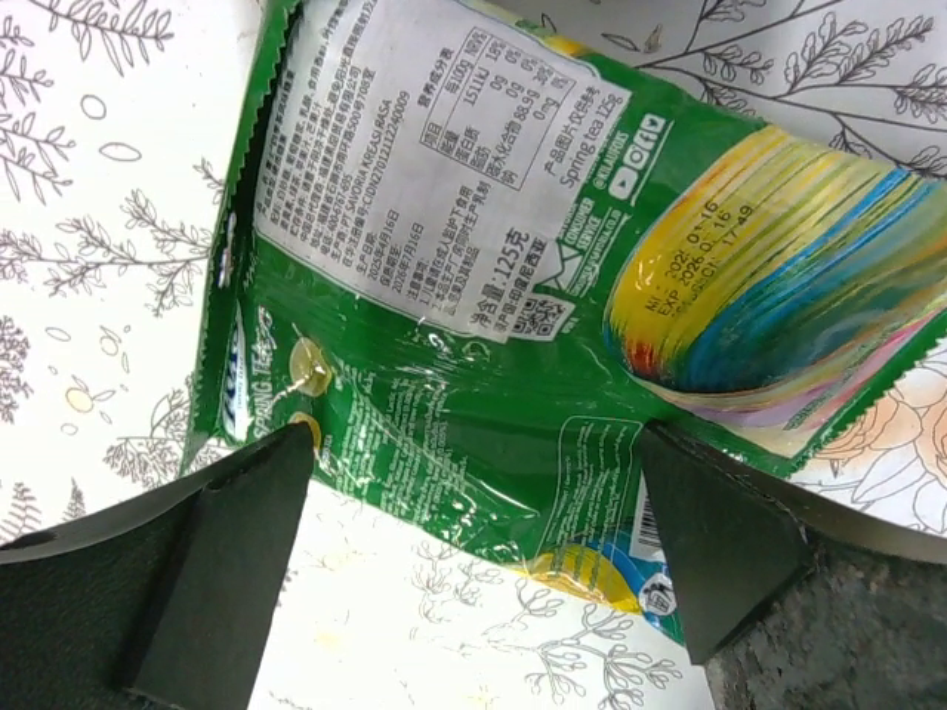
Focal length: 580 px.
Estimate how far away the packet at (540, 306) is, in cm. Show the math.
Real size: about 14.0 cm
Opposite edges: (227, 193), (851, 419)
Size in the image = sqrt((851 - 227)^2 + (419 - 193)^2) = 664 px
Depth = focal length * real size / size in the image = 580 * 14.0 / 664 = 12.2 cm
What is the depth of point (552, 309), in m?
0.117
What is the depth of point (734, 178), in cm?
10.0
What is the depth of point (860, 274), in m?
0.103
